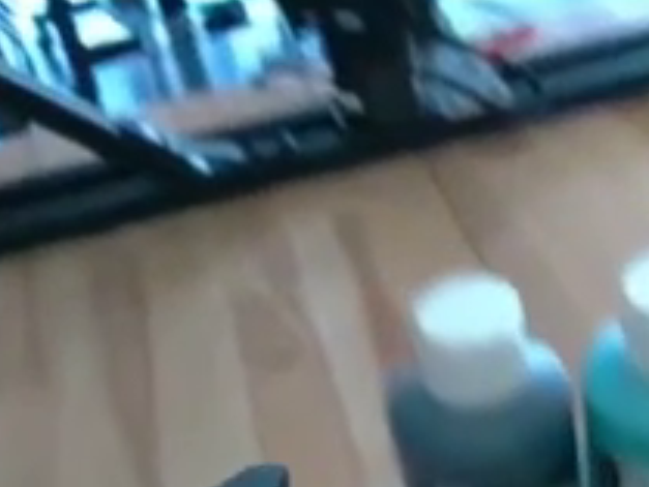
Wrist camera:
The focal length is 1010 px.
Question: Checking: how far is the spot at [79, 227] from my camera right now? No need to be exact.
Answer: 674mm

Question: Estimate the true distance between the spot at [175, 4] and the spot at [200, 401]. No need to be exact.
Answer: 2417mm

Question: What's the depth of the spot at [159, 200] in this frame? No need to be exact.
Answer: 675mm

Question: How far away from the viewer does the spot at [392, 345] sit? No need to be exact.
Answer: 514mm

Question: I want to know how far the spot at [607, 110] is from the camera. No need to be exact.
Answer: 689mm

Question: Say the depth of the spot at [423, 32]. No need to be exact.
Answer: 658mm

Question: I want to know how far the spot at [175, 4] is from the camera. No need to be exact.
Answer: 2803mm

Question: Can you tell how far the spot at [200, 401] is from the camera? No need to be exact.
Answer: 509mm

